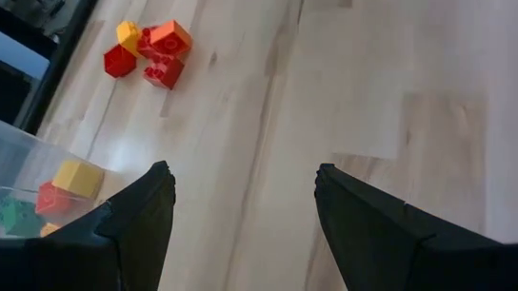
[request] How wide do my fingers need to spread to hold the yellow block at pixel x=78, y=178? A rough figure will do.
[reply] 4cm
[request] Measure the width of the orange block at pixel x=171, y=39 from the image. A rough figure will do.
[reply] 4cm
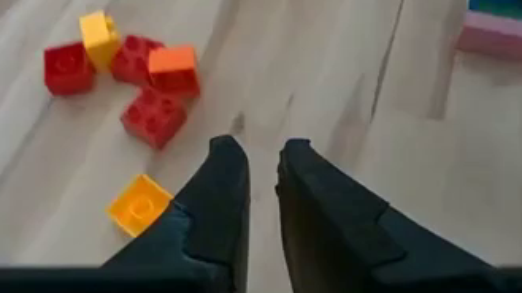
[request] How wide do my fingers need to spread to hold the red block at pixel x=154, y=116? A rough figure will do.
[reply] 4cm
